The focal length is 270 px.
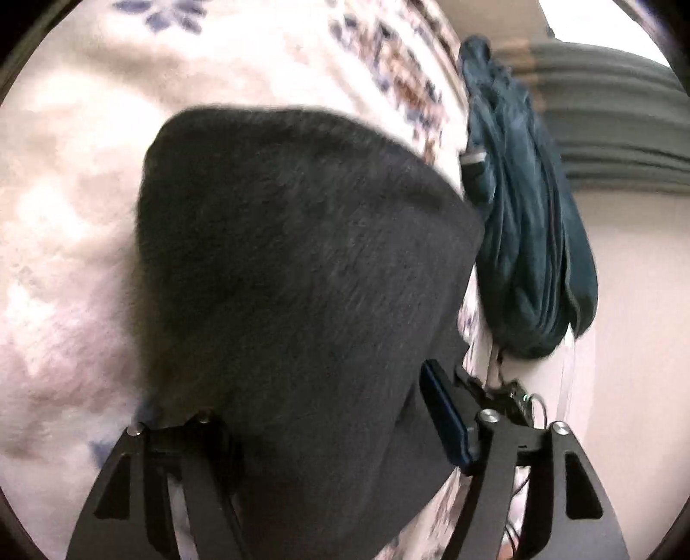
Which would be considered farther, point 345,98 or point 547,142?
point 547,142

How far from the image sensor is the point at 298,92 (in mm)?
105

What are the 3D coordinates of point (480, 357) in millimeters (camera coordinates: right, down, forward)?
(279, 137, 481)

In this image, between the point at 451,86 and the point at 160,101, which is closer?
the point at 160,101

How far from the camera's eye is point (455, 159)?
31.5 centimetres

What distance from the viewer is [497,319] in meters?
0.444

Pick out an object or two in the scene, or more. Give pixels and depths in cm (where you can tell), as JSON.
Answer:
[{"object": "fleecy floral blanket", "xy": [64, 215]}, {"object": "crumpled teal cloth", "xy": [531, 241], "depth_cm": 36.9}, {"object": "striped curtain", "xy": [611, 113]}]

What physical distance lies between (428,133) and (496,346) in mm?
591

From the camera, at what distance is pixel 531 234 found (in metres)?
0.370

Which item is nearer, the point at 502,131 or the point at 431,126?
the point at 431,126

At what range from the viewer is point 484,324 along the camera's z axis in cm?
47.9

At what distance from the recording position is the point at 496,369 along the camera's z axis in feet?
2.074

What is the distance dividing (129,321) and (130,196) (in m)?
0.038

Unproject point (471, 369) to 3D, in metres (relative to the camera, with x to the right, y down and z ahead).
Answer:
(0.236, 0.147, 0.435)

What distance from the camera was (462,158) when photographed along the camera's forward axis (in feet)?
1.080

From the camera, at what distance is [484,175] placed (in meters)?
0.334

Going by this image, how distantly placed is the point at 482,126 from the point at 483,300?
0.338 m

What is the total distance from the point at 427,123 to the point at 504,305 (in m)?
0.333
